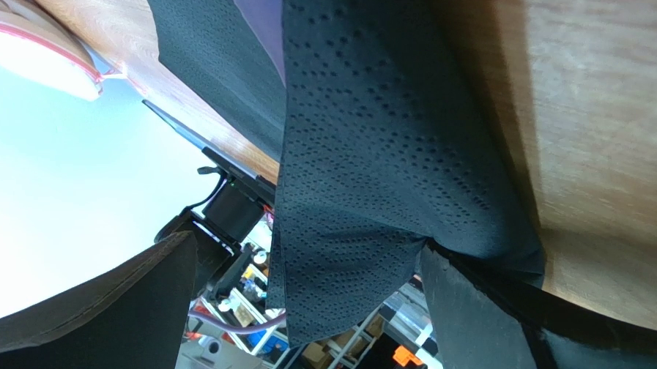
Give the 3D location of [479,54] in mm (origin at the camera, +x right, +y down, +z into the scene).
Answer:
(20, -17, 62)

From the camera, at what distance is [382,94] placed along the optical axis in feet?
0.239

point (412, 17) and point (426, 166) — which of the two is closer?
point (412, 17)

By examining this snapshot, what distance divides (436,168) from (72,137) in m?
0.763

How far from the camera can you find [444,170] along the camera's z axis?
0.084 meters

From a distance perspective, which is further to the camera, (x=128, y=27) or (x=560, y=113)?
(x=128, y=27)

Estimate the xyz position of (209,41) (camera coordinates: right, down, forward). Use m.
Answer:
(-0.036, -0.043, 0.142)

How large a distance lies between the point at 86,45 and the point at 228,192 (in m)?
0.245

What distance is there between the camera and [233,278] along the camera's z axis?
546 millimetres

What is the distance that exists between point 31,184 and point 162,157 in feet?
0.706

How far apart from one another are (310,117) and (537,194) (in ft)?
0.142

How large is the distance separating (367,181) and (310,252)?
0.041 metres

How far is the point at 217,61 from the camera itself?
15.6cm

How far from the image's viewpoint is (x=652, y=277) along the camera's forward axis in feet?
0.276

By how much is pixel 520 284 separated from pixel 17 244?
32.50 inches

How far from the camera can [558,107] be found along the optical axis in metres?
0.061

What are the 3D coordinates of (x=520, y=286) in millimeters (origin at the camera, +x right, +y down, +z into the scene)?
(39, 21, 98)

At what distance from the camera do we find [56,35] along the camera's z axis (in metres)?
0.513

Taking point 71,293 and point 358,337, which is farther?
point 358,337

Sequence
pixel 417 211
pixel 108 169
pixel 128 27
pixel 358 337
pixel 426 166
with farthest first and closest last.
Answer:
pixel 358 337, pixel 108 169, pixel 128 27, pixel 417 211, pixel 426 166

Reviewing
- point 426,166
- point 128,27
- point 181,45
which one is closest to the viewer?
point 426,166

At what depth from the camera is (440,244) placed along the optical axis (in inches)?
4.89

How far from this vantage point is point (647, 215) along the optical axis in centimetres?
6.9
